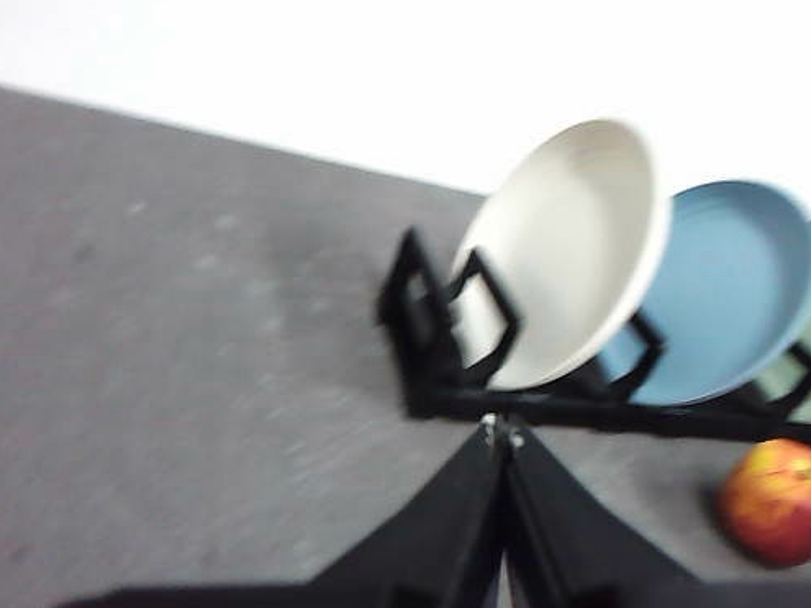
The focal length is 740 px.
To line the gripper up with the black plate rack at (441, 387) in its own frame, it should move 4 cm to the left and 15 cm down.
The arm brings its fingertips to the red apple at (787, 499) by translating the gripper 17 cm to the right, 20 cm down and 27 cm forward.
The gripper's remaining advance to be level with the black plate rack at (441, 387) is 32 cm.
